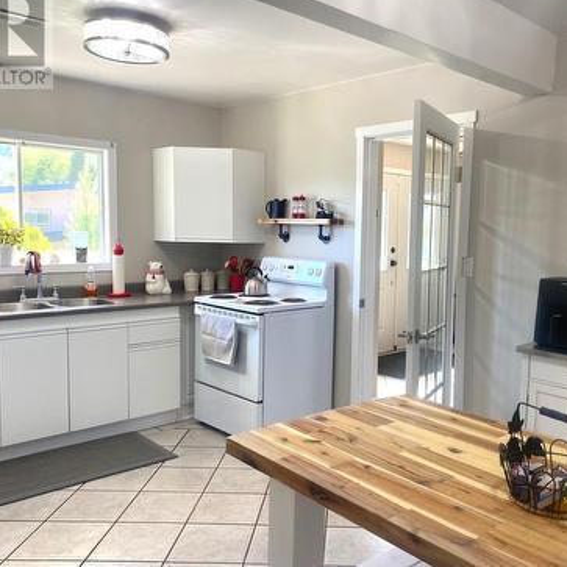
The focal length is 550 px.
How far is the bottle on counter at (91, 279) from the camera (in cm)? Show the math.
Edges: (91, 265), (90, 296)
Actual size ≈ 22.5 cm
Size in the image = √((91 − 90)² + (296 − 265)²) = 31 px
Distance from the camera = focal length × actual size / size in the image = 550 × 22.5 / 31 = 399.2 cm
